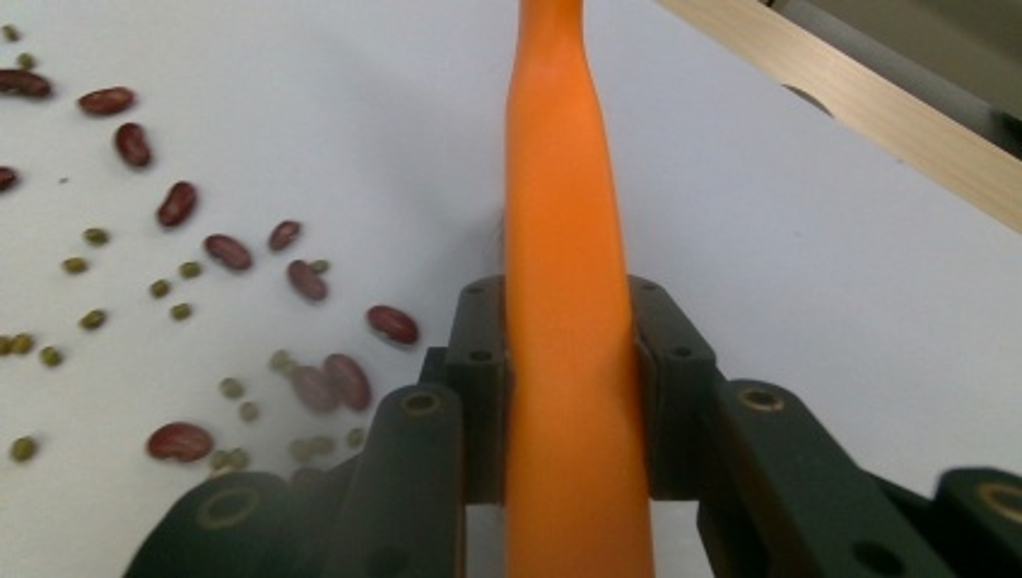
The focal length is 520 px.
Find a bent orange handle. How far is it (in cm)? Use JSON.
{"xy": [577, 504], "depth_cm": 7.3}
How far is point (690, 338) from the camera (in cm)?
8.1
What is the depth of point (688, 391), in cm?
7.5
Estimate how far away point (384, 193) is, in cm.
17.3
